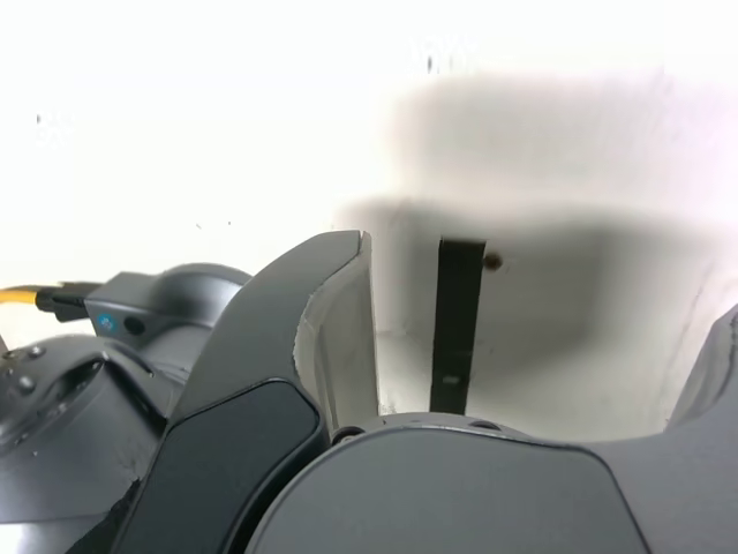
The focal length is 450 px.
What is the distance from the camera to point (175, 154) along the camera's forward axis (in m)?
0.205

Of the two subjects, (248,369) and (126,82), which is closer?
(248,369)

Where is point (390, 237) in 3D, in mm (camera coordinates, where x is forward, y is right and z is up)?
(205, 11, 18)

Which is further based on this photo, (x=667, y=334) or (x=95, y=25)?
(x=667, y=334)

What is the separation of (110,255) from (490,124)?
204 millimetres

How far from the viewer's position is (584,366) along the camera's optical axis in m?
0.220

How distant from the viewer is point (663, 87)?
15.7 centimetres

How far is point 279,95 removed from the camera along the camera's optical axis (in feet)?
0.601

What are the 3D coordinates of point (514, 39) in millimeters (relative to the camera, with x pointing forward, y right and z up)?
(159, 53, 84)

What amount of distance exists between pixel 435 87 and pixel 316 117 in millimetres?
49

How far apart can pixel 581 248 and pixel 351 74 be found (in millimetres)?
120

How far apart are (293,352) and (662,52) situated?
0.535ft

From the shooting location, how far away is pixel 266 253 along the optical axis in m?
0.222

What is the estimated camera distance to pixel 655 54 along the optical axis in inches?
6.03

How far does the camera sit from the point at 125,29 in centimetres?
18.2

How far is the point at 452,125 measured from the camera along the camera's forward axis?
0.177 m

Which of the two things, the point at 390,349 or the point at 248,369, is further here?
the point at 390,349

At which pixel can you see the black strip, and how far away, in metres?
(459,323), 0.221 metres
